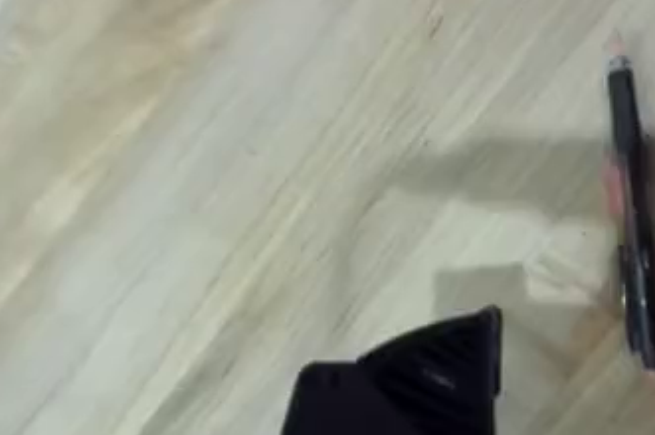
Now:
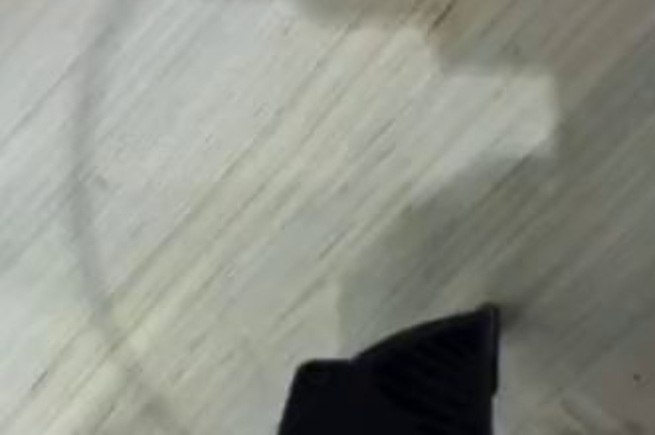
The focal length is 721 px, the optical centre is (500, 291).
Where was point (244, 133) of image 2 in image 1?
[329, 110]
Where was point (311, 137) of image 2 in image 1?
[367, 107]
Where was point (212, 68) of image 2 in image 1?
[310, 76]
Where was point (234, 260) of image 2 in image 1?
[326, 188]
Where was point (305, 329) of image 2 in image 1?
[370, 227]
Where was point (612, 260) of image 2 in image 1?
[555, 157]
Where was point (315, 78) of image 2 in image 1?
[367, 73]
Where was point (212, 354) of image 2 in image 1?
[315, 252]
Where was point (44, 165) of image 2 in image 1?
[217, 145]
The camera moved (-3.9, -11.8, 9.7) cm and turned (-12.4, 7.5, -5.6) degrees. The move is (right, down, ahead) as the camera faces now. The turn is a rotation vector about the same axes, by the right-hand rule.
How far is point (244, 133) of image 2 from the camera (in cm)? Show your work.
In image 1: (329, 110)
Lens distortion: small
Without the rotation = (329, 110) rotated by (12.4, -7.5, 5.6) degrees = (235, -104)
Parallax in y = -104 - 133 = -237 px
Pixels from centre = -104 - 291 = -395 px
Depth = (focal length × move down - pixels from centre × move ahead) / parallax = (721 × (-11.8) - (-395) × 9.7) / (-237) = (-8507.8 - (-3831.5)) / (-237) = -4676.3 / (-237) = 19.7 cm
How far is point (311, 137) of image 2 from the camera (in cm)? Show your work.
In image 1: (367, 107)
Lens distortion: small
Without the rotation = (367, 107) rotated by (12.4, -7.5, 5.6) degrees = (279, -101)
Parallax in y = -101 - 137 = -238 px
Pixels from centre = -101 - 291 = -392 px
Depth = (focal length × move down - pixels from centre × move ahead) / parallax = (721 × (-11.8) - (-392) × 9.7) / (-238) = (-8507.8 - (-3802.4)) / (-238) = -4705.4 / (-238) = 19.8 cm
